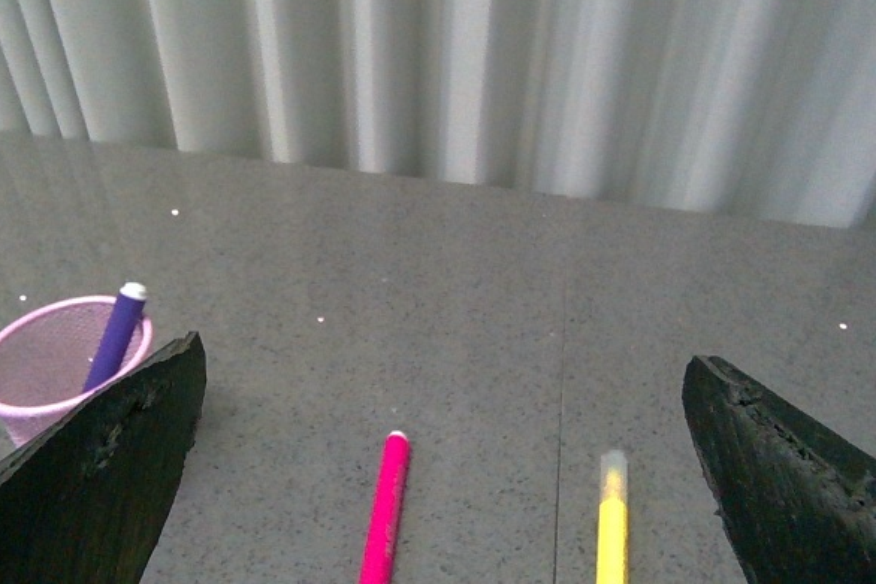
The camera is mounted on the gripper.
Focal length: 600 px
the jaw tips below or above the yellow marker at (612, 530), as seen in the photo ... above
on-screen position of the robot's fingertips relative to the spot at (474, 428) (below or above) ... above
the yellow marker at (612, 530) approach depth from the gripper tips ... 4.7 inches
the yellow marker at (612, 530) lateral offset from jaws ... right 4.2 inches
